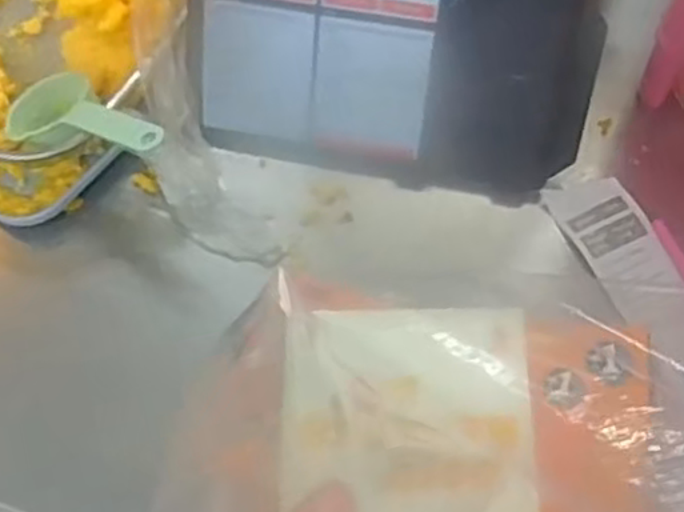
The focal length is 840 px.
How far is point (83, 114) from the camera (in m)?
0.53
